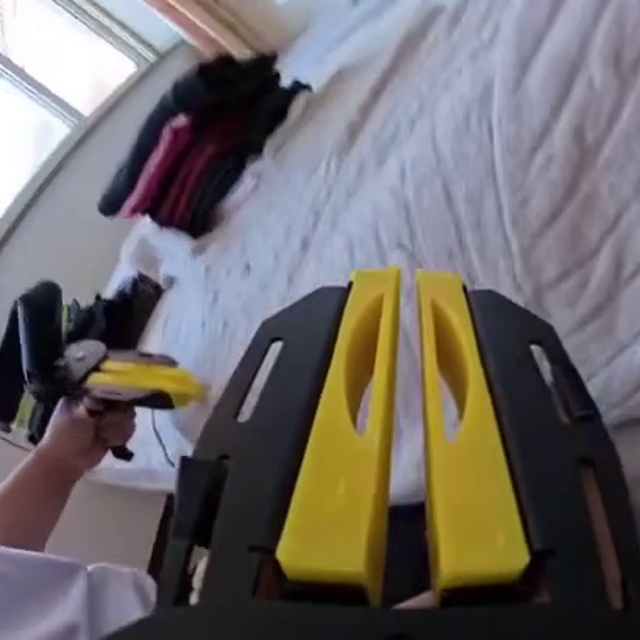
**Between pixel (214,21) and pixel (228,447), which is at greater depth?**
pixel (214,21)

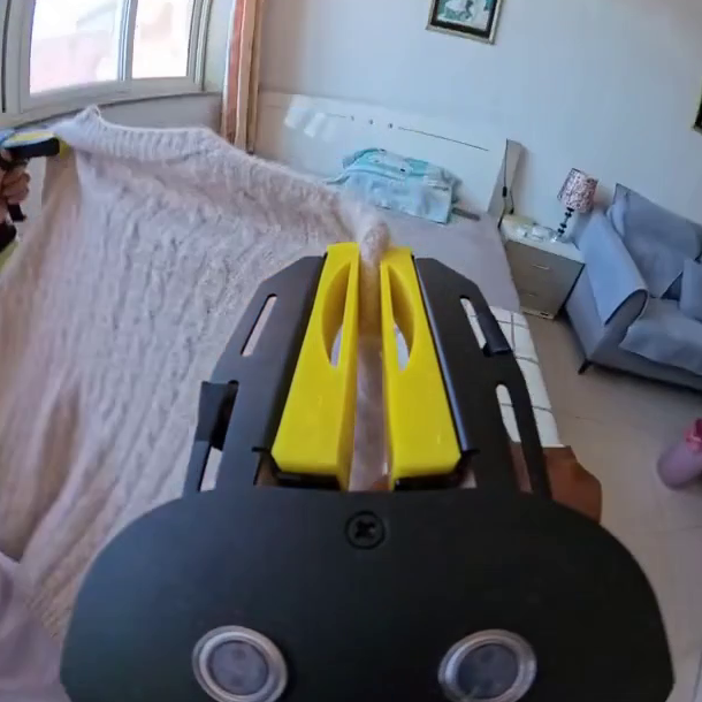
**Between pixel (505,123) and pixel (409,572), which is at greater depth?**
pixel (505,123)

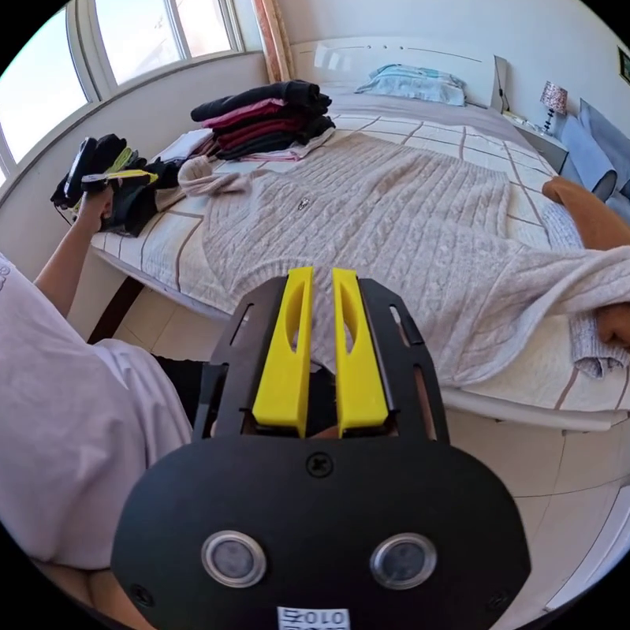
**Between pixel (359,457) and pixel (159,365), which is at greater depth?**
pixel (159,365)

